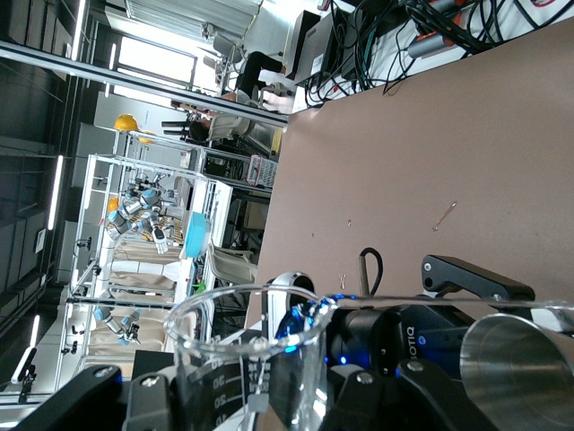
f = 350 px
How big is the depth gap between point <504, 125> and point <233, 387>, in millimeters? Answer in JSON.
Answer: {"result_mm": 376}
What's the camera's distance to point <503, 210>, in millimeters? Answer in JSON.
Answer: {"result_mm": 454}
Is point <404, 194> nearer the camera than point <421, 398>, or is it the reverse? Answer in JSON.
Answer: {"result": "point <421, 398>"}
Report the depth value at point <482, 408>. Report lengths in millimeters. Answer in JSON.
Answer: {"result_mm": 163}
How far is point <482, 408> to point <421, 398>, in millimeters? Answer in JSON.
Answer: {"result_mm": 99}
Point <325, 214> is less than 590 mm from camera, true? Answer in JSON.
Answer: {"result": false}
